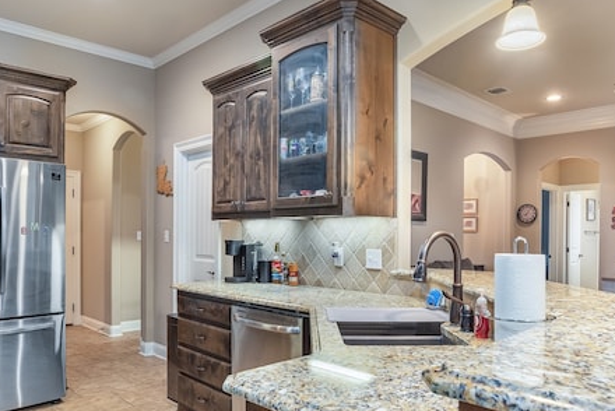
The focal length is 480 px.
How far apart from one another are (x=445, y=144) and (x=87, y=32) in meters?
3.98

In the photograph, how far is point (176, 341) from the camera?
3444mm

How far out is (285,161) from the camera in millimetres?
3059

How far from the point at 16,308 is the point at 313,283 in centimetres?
213

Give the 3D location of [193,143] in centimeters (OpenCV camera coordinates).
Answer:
(-105, -57, 440)

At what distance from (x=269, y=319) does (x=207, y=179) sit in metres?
2.10

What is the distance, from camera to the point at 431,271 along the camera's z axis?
268 cm

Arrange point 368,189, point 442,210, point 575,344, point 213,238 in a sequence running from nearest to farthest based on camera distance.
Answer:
point 575,344
point 368,189
point 213,238
point 442,210

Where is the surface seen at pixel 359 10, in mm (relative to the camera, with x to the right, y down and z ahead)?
(290, -1083, 2687)

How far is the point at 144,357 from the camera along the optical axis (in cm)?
485

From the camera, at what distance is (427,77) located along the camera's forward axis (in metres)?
5.28

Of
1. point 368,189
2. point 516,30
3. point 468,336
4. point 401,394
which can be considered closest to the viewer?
point 401,394

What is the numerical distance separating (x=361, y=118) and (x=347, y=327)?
3.89 feet

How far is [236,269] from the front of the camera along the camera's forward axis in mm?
3684

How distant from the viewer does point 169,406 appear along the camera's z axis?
11.5 feet

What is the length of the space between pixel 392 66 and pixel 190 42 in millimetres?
2336

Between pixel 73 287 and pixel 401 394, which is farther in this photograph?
pixel 73 287

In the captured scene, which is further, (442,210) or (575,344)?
(442,210)

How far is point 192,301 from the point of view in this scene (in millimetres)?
3265

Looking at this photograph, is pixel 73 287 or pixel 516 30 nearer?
pixel 516 30

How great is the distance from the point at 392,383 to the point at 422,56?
2.23 meters

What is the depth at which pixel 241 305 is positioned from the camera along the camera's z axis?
9.33 ft

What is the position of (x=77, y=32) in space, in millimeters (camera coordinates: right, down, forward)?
(-2044, -1531, 4248)
